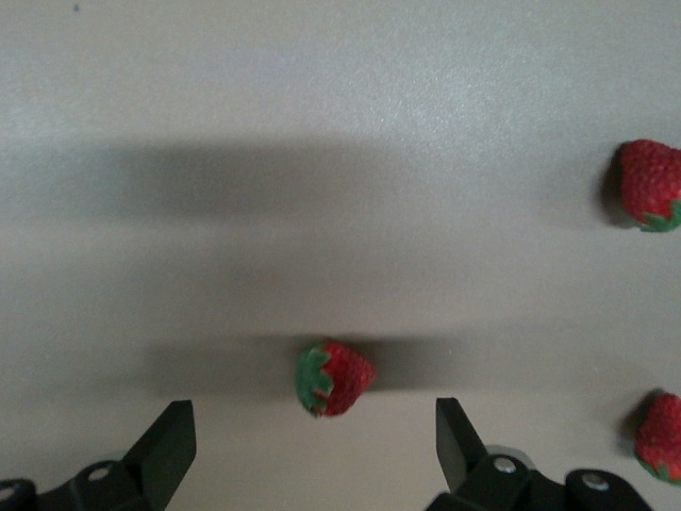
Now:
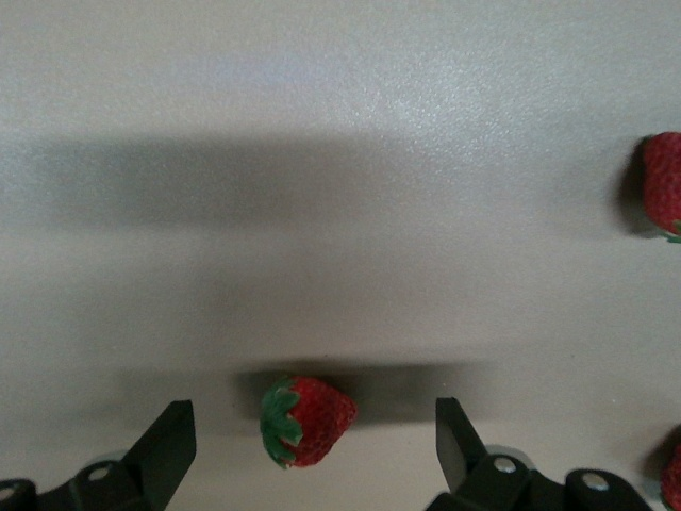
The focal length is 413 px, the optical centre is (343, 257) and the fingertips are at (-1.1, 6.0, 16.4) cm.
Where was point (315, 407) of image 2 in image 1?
[344, 365]
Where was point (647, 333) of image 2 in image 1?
[625, 310]
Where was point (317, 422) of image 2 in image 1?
[345, 377]
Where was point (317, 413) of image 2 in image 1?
[345, 370]
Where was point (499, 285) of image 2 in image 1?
[499, 267]
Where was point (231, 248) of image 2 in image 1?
[251, 239]
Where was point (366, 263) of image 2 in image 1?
[385, 246]
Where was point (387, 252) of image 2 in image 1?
[404, 237]
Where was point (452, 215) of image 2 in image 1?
[460, 206]
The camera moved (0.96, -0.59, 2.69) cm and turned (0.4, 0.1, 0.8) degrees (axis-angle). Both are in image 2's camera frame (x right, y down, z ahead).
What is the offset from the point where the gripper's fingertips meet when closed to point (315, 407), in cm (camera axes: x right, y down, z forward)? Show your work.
In image 1: (344, 365)
Lens distortion: small
Without the rotation = (344, 365) rotated by (-0.4, -0.1, -0.8) degrees = (345, 368)
Shift in y = 368 - 407 = -39 px
Pixels from centre = 368 - 257 = 111 px
Depth = (focal length * move down - pixels from centre * move ahead) / shift = (413 * (-0.59) - 111 * 2.69) / (-39) = (-243.67 - 298.59) / (-39) = -542.26 / (-39) = 13.9 cm
Right of the camera = (x - centre x) * depth / focal length = (315 - 343) * 13.9 / 413 = -0.9 cm
Down from the camera = (y - centre y) * depth / focal length = (407 - 257) * 13.9 / 413 = 5.0 cm
From the fingertips = (right, down, depth) - fingertips = (-0.9, 5.0, 13.9) - (-1.1, 6.0, 16.4) = (0.2, -1.0, -2.5) cm
Would closing now pinch that exact spot? maybe
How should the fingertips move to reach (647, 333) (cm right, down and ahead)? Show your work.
In image 1: (625, 310)
Lens distortion: small
Without the rotation = (625, 310) rotated by (-0.4, -0.1, -0.8) degrees = (625, 309)
Shift in y = 309 - 333 = -24 px
Pixels from centre = 309 - 257 = 52 px
Depth = (focal length * move down - pixels from centre * move ahead) / shift = (413 * (-0.59) - 52 * 2.69) / (-24) = (-243.67 - 139.88) / (-24) = -383.55 / (-24) = 16.0 cm
Right of the camera = (x - centre x) * depth / focal length = (647 - 343) * 16.0 / 413 = 11.8 cm
Down from the camera = (y - centre y) * depth / focal length = (333 - 257) * 16.0 / 413 = 2.9 cm
From the fingertips = (right, down, depth) - fingertips = (11.8, 2.9, 16.0) - (-1.1, 6.0, 16.4) = (12.9, -3.1, -0.4) cm
Would closing now pinch that exact spot? no
